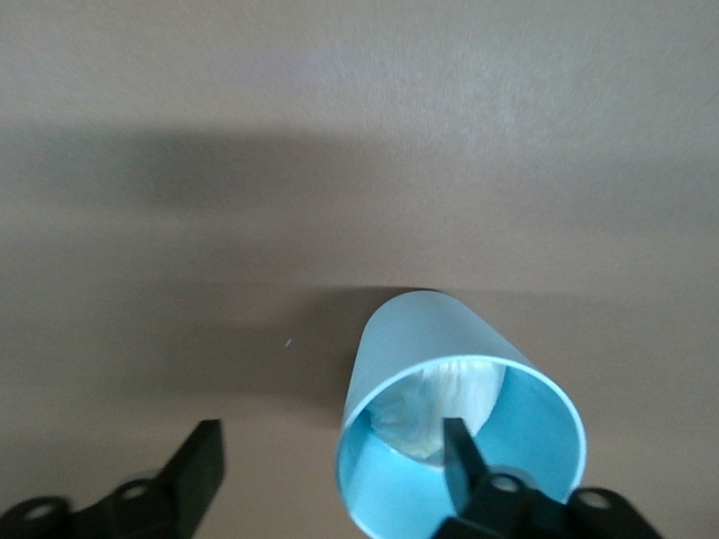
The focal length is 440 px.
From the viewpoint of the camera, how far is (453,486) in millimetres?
131

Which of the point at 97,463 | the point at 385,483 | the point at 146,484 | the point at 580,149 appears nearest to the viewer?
the point at 146,484

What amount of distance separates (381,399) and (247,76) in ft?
0.467

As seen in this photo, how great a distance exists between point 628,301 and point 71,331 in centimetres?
26.8

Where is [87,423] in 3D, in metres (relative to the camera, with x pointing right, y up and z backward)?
(-0.142, -0.079, -0.223)

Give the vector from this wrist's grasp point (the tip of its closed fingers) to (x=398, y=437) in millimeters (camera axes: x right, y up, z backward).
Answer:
(25, -7, -11)

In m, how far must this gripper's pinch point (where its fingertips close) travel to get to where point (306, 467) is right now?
0.085

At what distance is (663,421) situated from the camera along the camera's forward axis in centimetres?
22.7

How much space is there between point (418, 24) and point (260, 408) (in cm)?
19.0

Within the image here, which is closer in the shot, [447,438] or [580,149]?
[447,438]

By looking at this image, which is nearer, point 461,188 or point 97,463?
point 461,188

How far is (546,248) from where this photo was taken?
198 millimetres

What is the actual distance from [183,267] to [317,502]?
0.148 metres

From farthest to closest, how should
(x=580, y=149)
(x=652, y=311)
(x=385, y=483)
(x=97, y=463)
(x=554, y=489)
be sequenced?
1. (x=97, y=463)
2. (x=652, y=311)
3. (x=580, y=149)
4. (x=385, y=483)
5. (x=554, y=489)

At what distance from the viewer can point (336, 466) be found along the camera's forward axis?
132 millimetres

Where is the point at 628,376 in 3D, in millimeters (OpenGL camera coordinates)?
(135, -53, -218)

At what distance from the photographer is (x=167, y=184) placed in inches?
7.38

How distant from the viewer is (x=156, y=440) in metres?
0.226

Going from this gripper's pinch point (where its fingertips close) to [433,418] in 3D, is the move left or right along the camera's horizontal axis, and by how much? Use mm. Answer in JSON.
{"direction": "right", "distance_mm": 38}

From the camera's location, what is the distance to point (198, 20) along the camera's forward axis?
0.553 feet

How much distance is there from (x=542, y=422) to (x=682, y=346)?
0.121 m

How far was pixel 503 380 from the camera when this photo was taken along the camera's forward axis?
17.3 cm

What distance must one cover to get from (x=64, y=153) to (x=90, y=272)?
0.174ft

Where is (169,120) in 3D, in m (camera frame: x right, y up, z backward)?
(-0.080, 0.063, -0.180)

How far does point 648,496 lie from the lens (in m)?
0.241

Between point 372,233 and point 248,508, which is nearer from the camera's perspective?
point 372,233

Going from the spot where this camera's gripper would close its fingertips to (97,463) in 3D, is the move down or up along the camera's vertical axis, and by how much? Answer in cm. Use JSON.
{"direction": "down", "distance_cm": 4.3}
